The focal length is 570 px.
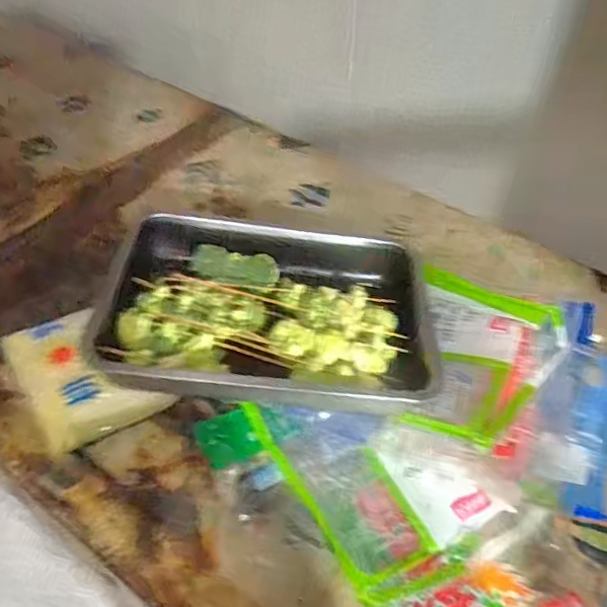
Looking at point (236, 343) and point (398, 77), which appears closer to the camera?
point (236, 343)

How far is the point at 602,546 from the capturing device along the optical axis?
607 mm

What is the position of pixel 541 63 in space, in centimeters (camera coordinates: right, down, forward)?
(44.1, -44.3, 108.4)

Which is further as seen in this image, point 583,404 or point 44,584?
point 44,584

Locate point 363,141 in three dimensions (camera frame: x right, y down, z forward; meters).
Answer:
(0.126, -0.340, 1.218)

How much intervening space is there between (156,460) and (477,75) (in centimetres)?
92.7

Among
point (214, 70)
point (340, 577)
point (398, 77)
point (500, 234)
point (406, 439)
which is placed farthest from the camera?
point (214, 70)

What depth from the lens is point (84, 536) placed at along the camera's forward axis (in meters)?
0.601

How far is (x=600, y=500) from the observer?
59.8 cm

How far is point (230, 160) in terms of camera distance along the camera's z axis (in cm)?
107.6

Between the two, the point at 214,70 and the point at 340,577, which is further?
the point at 214,70

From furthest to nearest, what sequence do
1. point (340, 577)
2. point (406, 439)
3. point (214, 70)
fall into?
point (214, 70), point (406, 439), point (340, 577)

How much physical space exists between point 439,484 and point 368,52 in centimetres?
87.0

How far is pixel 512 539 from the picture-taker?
0.595 meters

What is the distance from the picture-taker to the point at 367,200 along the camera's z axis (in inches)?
39.57

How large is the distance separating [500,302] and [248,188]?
19.68 inches

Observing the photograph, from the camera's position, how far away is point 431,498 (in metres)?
0.631

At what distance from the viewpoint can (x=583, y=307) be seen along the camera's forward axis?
0.748 meters

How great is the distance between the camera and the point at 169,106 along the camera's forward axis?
117.6 cm

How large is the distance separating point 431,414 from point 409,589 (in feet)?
0.632

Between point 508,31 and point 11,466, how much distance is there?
1095 millimetres

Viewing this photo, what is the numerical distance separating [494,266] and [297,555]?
53.1 cm

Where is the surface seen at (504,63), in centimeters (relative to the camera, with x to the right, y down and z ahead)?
(37.9, -45.2, 110.3)
